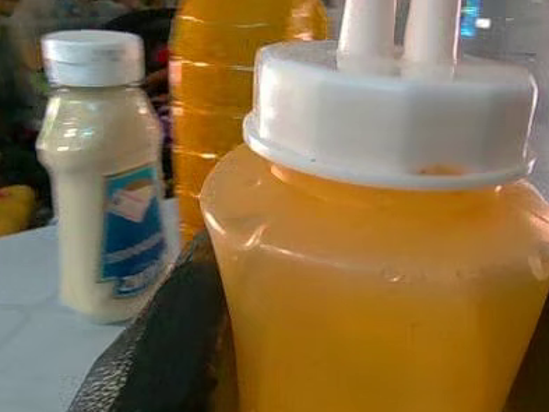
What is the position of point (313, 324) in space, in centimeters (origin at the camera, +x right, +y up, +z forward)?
(0.4, -1.3, 6.1)

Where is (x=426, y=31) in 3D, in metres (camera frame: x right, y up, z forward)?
(0.016, 0.019, 0.060)

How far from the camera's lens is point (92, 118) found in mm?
243

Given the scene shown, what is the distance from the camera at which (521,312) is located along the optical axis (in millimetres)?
62

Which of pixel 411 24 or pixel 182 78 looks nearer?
pixel 411 24

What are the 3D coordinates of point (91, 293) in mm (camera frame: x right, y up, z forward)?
(-87, -42, 281)

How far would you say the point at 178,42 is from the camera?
19.9cm

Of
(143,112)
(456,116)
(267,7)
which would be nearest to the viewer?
(456,116)

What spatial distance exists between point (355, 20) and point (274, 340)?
3.7 centimetres

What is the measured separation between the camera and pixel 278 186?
6.6 centimetres

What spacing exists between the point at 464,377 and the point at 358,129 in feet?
0.102

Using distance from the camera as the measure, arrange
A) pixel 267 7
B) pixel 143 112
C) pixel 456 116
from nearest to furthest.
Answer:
pixel 456 116 < pixel 267 7 < pixel 143 112

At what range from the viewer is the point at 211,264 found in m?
0.070

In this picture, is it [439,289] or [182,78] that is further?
[182,78]

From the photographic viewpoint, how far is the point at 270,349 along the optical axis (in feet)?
0.215

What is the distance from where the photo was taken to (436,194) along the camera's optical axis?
2.38 inches

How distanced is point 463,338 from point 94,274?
24.0cm

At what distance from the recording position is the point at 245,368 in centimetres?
6.9

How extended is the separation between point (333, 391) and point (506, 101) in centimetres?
3.8

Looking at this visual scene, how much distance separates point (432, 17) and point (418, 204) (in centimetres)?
2.0

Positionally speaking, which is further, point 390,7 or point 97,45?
point 97,45

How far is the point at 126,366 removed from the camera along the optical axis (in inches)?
2.34
